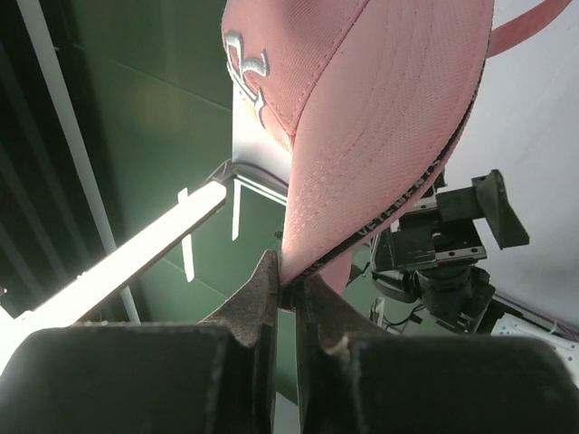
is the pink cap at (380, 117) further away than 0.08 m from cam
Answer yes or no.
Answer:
yes
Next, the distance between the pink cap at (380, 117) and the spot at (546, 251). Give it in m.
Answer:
0.767
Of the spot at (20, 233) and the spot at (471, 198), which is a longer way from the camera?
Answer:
spot at (20, 233)
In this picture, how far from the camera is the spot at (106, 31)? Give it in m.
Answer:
1.200
